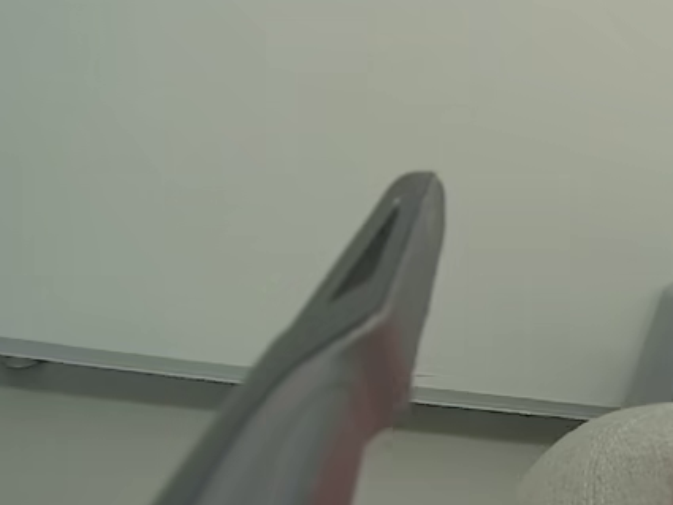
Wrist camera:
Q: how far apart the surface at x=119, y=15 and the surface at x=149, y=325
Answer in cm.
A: 27.3 cm.
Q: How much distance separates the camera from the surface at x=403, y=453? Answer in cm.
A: 77.6 cm.
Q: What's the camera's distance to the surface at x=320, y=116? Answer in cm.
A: 59.0 cm.
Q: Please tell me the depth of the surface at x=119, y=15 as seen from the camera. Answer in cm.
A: 56.9 cm.
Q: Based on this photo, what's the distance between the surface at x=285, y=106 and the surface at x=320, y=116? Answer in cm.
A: 2.5 cm.
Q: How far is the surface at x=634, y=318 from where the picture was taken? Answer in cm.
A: 65.6 cm.
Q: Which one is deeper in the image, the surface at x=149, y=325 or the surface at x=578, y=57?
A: The surface at x=149, y=325.
